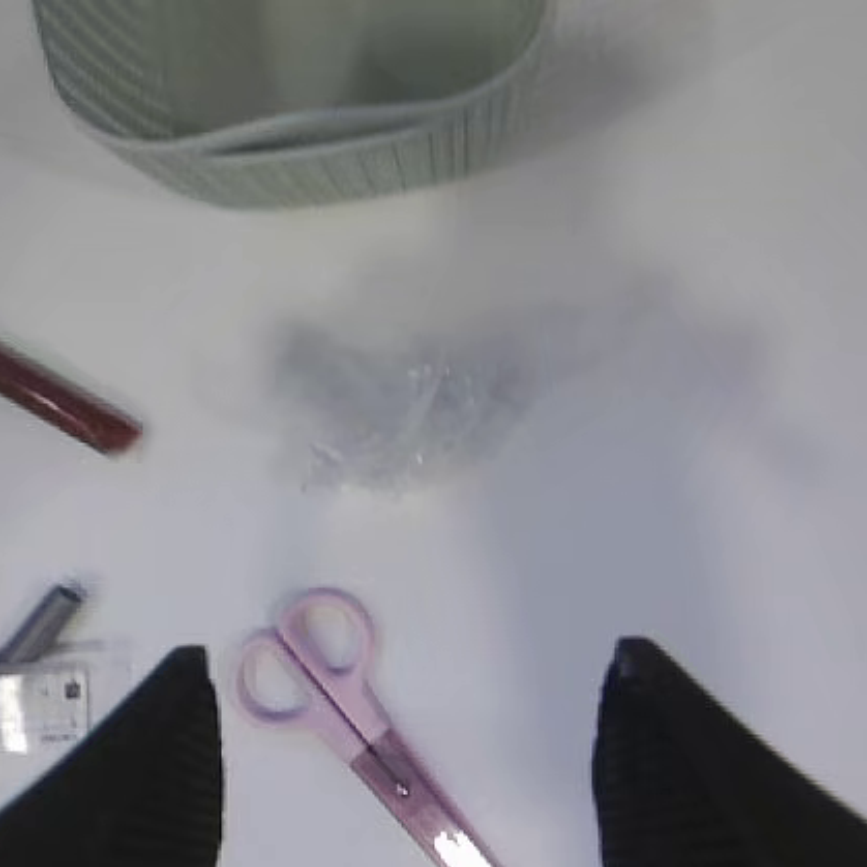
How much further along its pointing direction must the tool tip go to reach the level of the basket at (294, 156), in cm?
20.4 centimetres.

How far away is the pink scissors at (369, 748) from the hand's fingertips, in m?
0.232 metres.

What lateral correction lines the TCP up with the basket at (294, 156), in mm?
27 millimetres to the left.

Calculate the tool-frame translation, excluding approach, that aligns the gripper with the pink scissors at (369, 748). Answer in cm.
0.8 centimetres to the left, then 15.6 centimetres down.

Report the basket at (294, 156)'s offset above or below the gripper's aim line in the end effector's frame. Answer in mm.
31 millimetres up.

